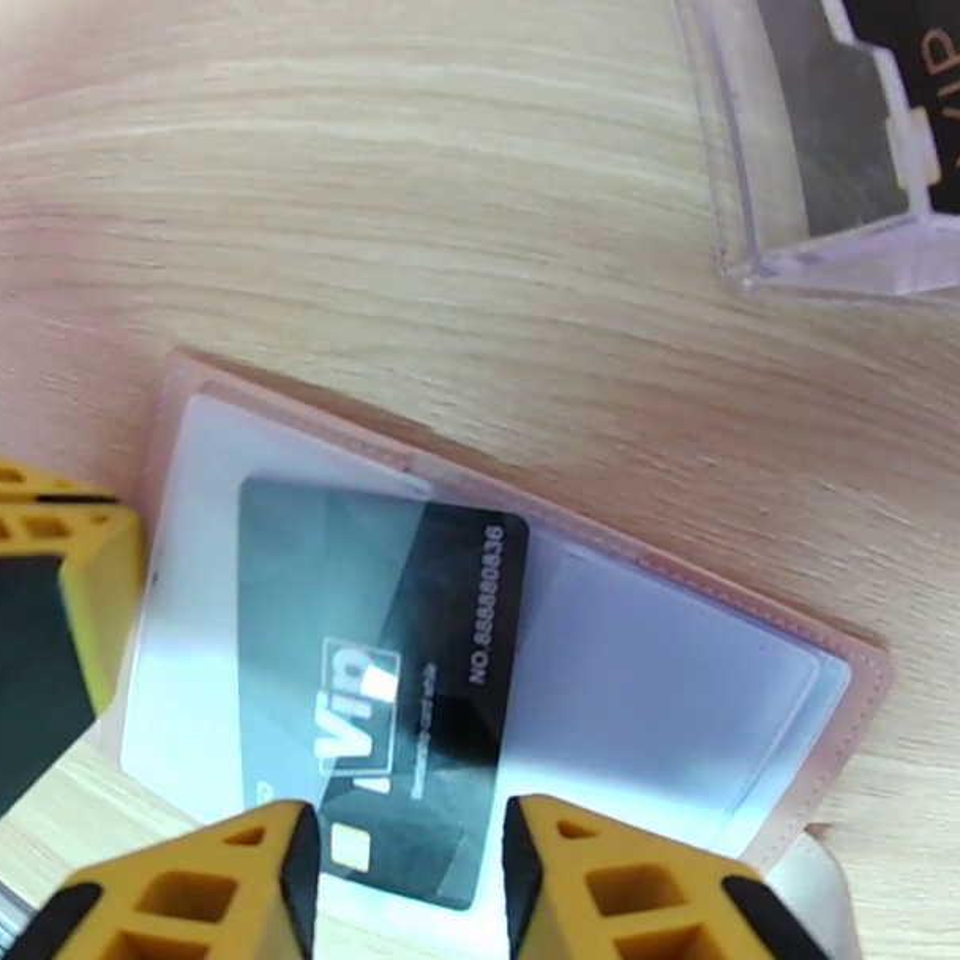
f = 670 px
1. Could you estimate how far the black VIP credit card at pixel (378,615) is from the fingertips of the gripper? Use centimeters.
roughly 4.2 centimetres
